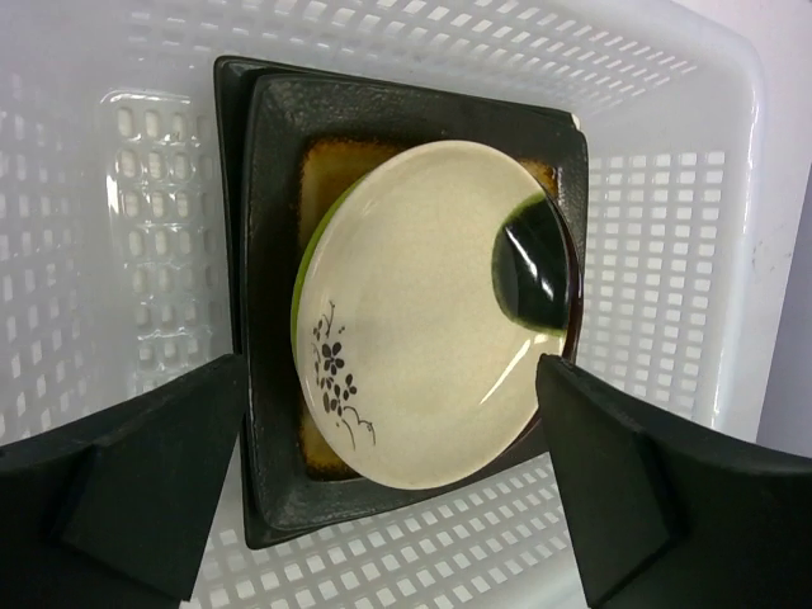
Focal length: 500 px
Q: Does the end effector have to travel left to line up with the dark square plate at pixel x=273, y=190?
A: yes
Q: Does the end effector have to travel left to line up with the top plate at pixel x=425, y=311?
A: no
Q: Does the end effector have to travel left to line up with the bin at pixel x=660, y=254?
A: no
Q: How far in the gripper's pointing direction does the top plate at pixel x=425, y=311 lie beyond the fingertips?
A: 5.8 cm
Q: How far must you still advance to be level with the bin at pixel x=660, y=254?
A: 13.4 cm
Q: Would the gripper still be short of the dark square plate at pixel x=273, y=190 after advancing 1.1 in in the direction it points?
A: yes
